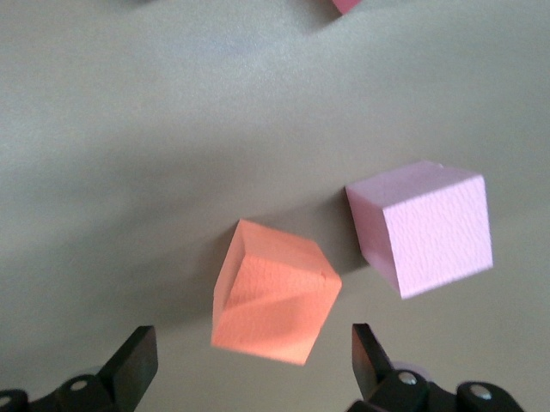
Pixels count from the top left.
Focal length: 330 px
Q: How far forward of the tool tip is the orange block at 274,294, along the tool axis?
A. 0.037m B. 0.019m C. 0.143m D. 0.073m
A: B. 0.019m
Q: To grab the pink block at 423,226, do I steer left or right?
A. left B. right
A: B. right
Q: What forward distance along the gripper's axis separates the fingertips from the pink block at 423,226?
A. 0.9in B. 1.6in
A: A. 0.9in
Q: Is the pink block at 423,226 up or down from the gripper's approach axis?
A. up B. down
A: A. up
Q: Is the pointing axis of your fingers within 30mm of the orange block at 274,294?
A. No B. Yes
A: B. Yes
